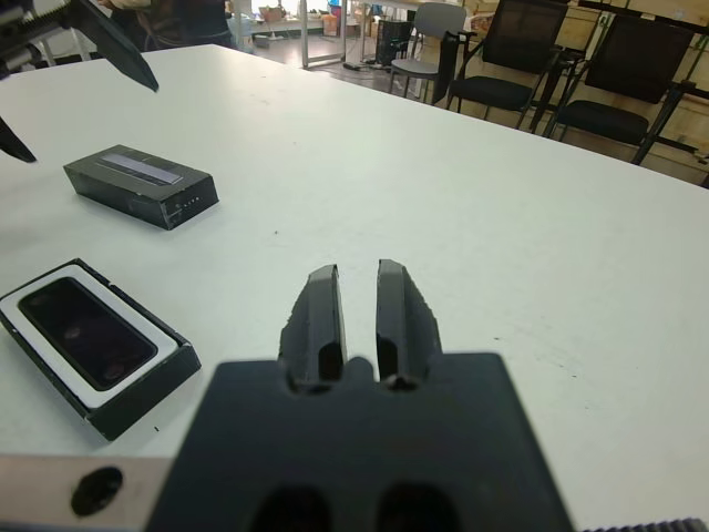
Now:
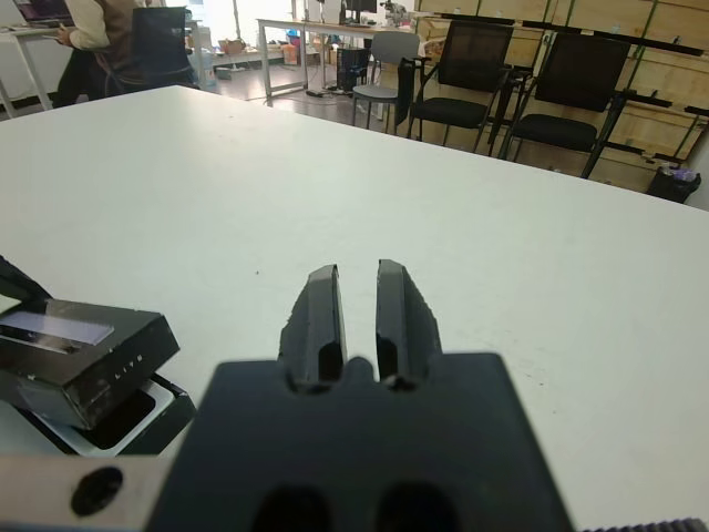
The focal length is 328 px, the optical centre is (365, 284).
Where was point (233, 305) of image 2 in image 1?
[248, 262]
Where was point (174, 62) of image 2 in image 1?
[213, 26]
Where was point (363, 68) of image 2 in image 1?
[404, 42]
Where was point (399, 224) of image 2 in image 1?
[430, 196]
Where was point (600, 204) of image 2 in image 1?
[653, 194]
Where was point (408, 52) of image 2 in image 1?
[453, 26]
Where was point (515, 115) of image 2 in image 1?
[562, 101]
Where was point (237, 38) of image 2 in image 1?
[278, 5]
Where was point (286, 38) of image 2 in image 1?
[327, 7]
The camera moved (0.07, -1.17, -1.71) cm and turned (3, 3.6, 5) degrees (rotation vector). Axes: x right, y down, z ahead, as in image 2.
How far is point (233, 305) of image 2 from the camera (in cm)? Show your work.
Match in image 1: (248, 262)
Lens distortion: small
Without the rotation = (248, 262) rotated by (-3, -3.6, -5) degrees = (224, 290)
Parallax in y = 290 - 305 = -15 px
Pixels from centre = 290 - 284 = 6 px
Depth = (focal length · move down - pixels from centre · move ahead) / parallax = (328 · (-1.17) - 6 · (-1.71)) / (-15) = (-383.76 - (-10.26)) / (-15) = -373.5 / (-15) = 24.9 cm
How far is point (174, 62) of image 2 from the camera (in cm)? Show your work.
Match in image 1: (213, 26)
Lens distortion: small
Without the rotation = (213, 26) rotated by (-3, -3.6, -5) degrees = (172, 60)
Parallax in x = 172 - 174 = -2 px, too small to triangulate
Estimated depth ≈ 203.0 cm
